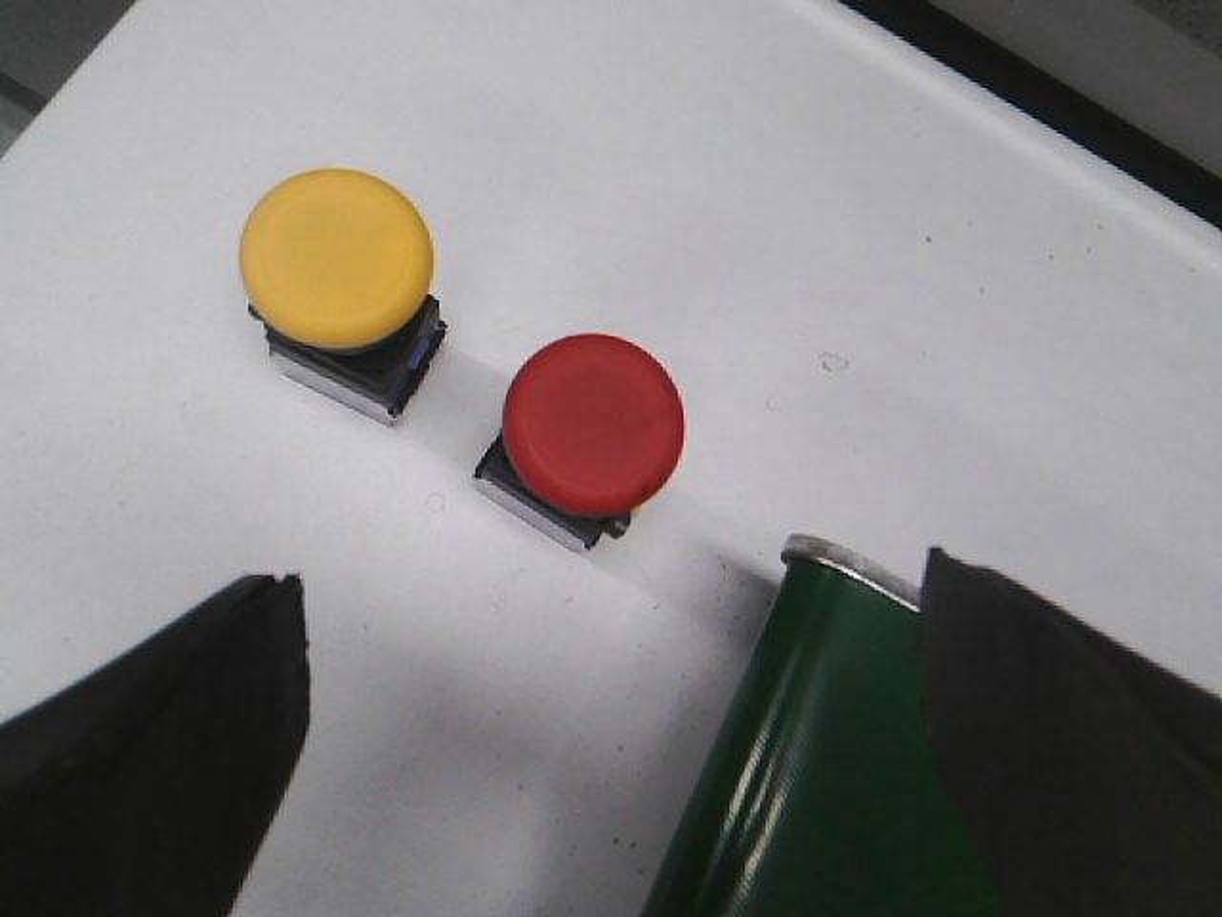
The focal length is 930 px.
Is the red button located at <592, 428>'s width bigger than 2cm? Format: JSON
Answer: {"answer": true}
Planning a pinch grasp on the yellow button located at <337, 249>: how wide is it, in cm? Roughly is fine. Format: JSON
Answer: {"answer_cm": 4}
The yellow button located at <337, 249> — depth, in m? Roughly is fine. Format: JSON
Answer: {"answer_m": 0.19}
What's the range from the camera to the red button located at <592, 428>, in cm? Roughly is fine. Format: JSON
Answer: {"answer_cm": 19}
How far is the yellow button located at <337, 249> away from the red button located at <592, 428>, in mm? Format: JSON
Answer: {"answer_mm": 64}
